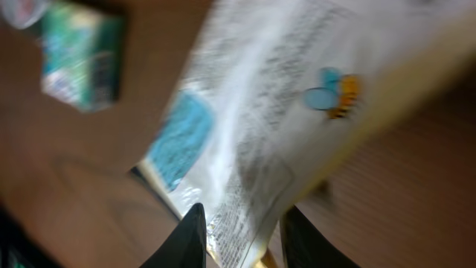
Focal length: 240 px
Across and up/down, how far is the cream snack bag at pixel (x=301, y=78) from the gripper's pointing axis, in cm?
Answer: right 4.0, up 4.0
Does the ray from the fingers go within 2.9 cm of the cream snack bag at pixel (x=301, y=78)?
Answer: No.
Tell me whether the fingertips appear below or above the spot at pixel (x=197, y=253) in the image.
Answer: Above.
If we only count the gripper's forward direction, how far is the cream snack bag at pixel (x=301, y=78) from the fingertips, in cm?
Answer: 7.8
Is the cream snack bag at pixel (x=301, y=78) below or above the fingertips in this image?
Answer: Above.
